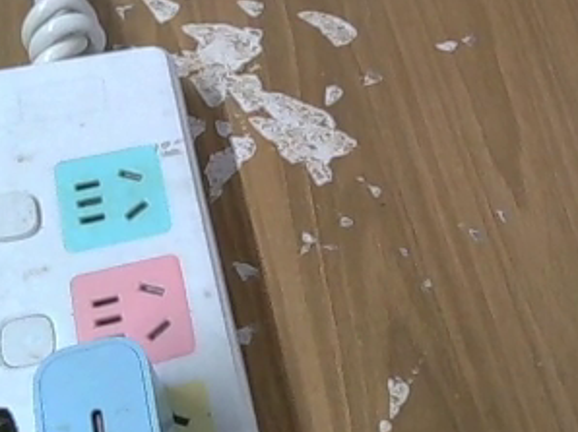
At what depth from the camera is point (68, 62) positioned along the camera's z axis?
28.3 centimetres

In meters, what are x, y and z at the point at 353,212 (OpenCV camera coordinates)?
(0.026, -0.002, 0.293)

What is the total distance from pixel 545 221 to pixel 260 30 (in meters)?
0.146

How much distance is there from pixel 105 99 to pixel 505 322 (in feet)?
0.541

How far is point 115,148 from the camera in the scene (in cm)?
26.9

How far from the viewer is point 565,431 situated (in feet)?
0.846

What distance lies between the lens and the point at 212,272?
250 millimetres

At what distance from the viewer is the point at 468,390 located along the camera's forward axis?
0.264 metres

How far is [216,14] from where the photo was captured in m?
0.333

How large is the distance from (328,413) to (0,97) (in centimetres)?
15.7

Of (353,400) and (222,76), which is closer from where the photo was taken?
(353,400)

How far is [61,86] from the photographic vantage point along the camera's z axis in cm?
27.8

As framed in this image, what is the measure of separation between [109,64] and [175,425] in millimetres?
132

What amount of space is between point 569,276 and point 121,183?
168mm

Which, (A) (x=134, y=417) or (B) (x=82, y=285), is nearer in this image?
(A) (x=134, y=417)

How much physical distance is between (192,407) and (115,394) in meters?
0.044

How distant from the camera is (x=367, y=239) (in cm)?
28.8

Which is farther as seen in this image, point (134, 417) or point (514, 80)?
point (514, 80)

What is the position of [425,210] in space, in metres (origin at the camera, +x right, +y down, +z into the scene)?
(0.054, -0.002, 0.294)

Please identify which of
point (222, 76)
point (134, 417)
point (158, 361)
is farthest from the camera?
point (222, 76)

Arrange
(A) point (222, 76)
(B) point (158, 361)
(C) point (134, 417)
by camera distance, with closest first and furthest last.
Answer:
(C) point (134, 417)
(B) point (158, 361)
(A) point (222, 76)

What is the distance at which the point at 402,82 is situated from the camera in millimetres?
320

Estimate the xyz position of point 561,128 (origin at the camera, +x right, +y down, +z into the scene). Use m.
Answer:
(0.116, -0.037, 0.311)
